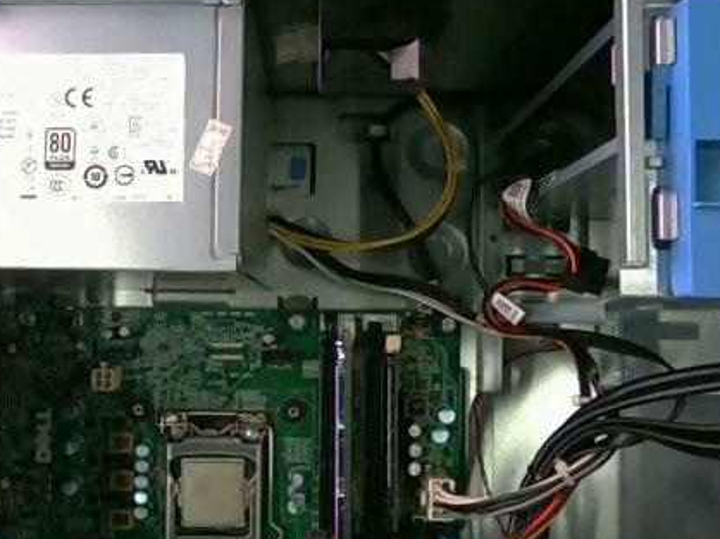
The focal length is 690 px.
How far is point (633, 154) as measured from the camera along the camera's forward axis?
0.19 meters

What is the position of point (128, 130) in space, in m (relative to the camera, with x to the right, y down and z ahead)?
(-0.065, -0.039, 0.189)

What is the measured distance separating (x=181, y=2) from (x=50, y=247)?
0.08 metres

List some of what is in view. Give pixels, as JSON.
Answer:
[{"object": "ram", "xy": [340, 441]}]

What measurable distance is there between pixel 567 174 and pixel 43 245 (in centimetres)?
17.8

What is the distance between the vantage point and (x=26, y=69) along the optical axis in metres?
0.19

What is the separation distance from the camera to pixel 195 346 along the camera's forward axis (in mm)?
325

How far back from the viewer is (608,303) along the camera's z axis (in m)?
0.20

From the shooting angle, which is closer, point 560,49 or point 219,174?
point 219,174

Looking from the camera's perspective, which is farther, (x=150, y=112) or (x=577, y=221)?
(x=577, y=221)

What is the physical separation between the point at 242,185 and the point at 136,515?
195mm

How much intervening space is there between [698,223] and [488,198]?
0.16m

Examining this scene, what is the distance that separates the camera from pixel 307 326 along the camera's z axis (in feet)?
1.08

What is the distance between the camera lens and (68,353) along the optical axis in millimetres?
320

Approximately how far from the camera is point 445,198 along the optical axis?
29.5 centimetres

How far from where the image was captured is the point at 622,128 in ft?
0.64

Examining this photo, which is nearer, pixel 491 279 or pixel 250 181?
pixel 250 181

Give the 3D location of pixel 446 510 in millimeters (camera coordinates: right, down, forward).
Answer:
(38, 106, 299)
